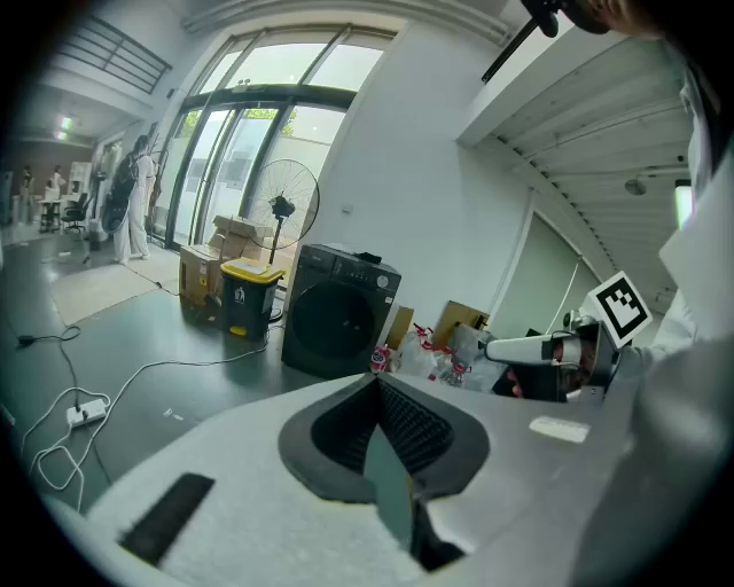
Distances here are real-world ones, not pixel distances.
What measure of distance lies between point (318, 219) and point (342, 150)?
761 millimetres

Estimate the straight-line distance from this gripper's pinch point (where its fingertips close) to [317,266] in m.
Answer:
0.910

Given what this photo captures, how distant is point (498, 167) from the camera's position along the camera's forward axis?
149.1 cm

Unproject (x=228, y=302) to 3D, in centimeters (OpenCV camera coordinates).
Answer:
(-106.5, 8.3, 108.0)

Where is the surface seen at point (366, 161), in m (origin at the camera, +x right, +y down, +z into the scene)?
(-0.051, -1.301, 1.494)

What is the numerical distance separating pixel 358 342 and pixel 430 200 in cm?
151.7

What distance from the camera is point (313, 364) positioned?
1.121m

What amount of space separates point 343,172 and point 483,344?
2.151 m

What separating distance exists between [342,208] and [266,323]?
1.284 m

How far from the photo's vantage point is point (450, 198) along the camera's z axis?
5.215ft

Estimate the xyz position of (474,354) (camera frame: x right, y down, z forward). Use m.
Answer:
(0.964, 0.601, 1.437)

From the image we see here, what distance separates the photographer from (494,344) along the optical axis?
180 millimetres

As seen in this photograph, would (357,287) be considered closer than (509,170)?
Yes

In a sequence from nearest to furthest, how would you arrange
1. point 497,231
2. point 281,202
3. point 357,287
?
point 357,287
point 281,202
point 497,231

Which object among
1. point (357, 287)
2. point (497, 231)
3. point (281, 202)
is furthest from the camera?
point (497, 231)

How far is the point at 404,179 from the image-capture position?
154.1 cm

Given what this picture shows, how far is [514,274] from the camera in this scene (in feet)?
6.024

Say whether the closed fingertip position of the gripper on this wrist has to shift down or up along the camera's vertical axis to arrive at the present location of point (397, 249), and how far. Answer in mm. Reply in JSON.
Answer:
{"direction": "up", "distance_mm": 476}

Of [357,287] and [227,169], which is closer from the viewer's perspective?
[357,287]

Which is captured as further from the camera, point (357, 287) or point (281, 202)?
point (281, 202)

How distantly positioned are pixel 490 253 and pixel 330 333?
6.196 ft

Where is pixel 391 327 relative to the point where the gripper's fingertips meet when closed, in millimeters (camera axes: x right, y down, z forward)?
(210, 340, 1733)

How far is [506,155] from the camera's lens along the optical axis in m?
1.395

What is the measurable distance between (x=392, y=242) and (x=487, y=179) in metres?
1.347

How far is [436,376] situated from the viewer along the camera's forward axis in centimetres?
142.7

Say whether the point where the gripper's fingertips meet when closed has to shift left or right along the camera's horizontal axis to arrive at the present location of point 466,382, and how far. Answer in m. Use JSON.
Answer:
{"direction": "right", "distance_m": 0.848}

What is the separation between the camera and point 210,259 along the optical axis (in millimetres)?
1131
